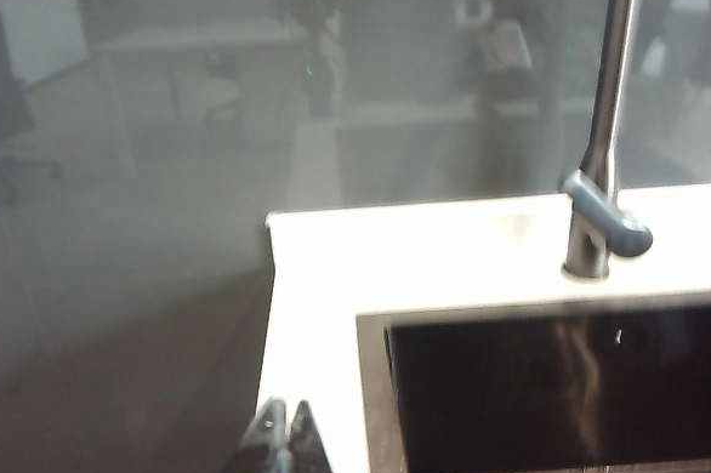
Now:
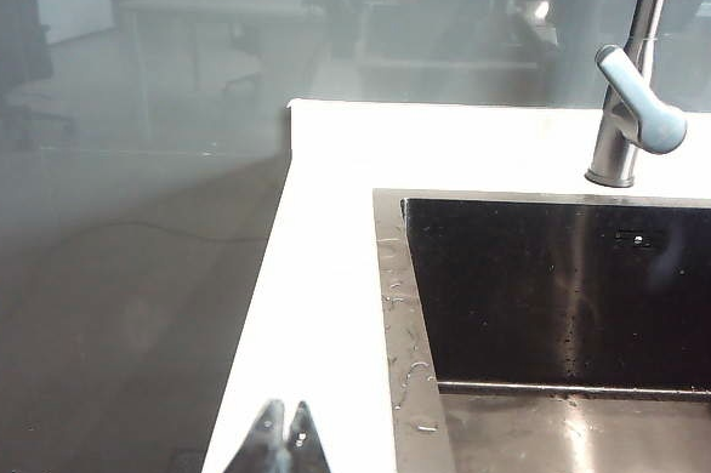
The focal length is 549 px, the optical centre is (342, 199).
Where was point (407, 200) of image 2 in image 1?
[389, 329]
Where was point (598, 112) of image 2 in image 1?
[568, 203]
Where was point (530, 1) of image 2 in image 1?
[492, 104]
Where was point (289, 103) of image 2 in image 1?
[267, 219]
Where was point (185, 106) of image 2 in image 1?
[165, 230]
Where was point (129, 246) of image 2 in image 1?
[124, 363]
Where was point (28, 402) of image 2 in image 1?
out of view
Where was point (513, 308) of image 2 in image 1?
[505, 413]
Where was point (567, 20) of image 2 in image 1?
[529, 117]
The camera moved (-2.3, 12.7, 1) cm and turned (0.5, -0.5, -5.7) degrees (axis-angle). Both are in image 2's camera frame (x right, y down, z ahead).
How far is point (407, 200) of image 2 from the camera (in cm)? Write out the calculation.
Same point in image 1: (389, 329)
Lens distortion: small
Without the rotation = (389, 329) rotated by (-0.5, 0.5, 5.7) degrees = (381, 338)
Disparity in y = 338 - 200 = 138 px
Pixels from centre = 338 - 199 = 139 px
Depth = (focal length · move down - pixels from centre · move ahead) / disparity = (549 · 12.7 - 139 · 1) / 138 = (6972.3 - 139) / 138 = 6833.3 / 138 = 49.5 cm
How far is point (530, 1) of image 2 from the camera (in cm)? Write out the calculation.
Same point in image 1: (492, 104)
Lens distortion: small
Without the rotation = (492, 104) rotated by (-0.5, 0.5, 5.7) degrees = (505, 124)
Disparity in y = 124 - 1 = 123 px
Pixels from centre = 124 - 199 = -75 px
Depth = (focal length · move down - pixels from centre · move ahead) / disparity = (549 · 12.7 - (-75) · 1) / 123 = (6972.3 - (-75)) / 123 = 7047.3 / 123 = 57.3 cm
